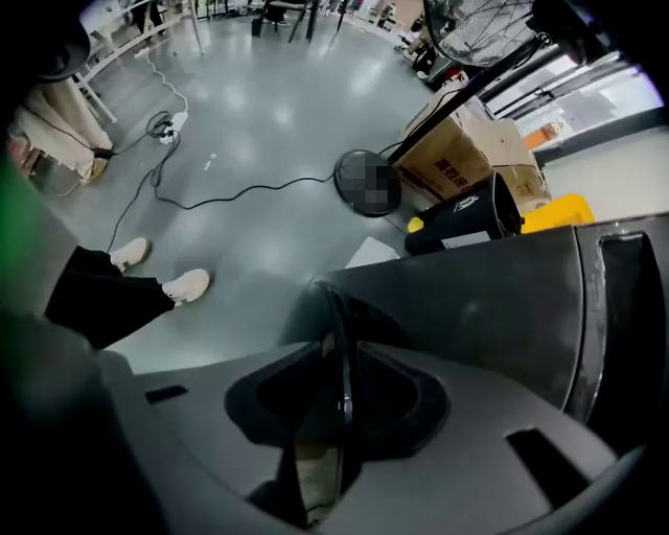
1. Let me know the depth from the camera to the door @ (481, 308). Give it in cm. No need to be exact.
7 cm.
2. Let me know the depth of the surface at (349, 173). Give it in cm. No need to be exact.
74 cm.
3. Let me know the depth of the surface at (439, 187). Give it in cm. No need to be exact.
83 cm.
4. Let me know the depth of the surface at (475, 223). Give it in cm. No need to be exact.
46 cm.
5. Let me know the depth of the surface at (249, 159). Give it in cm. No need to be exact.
62 cm.
